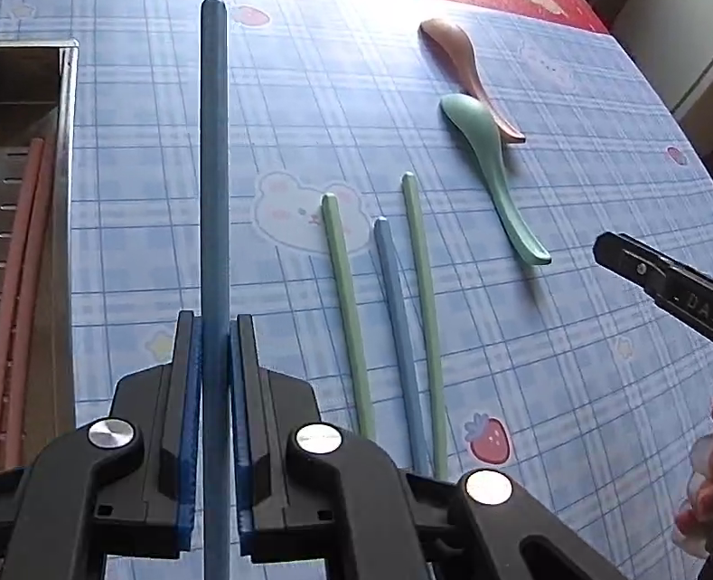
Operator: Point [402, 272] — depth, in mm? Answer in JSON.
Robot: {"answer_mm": 297}
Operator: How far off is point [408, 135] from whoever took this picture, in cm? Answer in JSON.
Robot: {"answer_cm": 35.0}
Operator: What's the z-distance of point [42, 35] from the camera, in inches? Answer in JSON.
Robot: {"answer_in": 10.8}
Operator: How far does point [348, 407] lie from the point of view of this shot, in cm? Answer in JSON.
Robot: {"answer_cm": 25.1}
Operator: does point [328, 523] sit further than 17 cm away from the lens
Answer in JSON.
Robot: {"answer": false}
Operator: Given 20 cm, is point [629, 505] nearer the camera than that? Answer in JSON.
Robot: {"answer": false}
